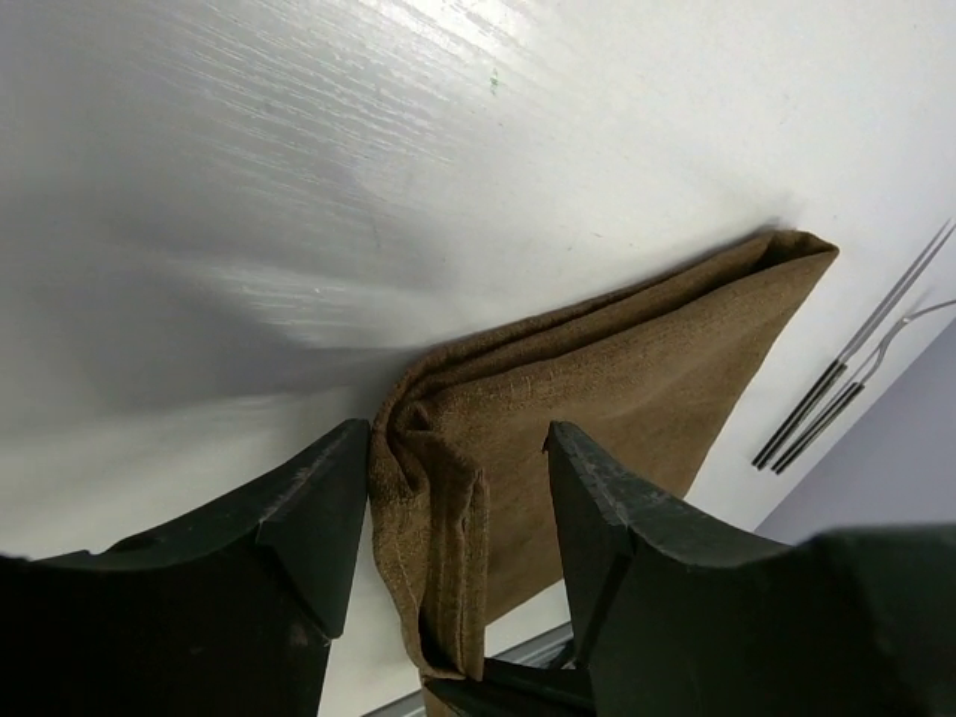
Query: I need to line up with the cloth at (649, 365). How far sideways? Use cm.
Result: 6.9 cm to the right
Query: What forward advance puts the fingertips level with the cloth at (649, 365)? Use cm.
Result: Approximately 5.8 cm
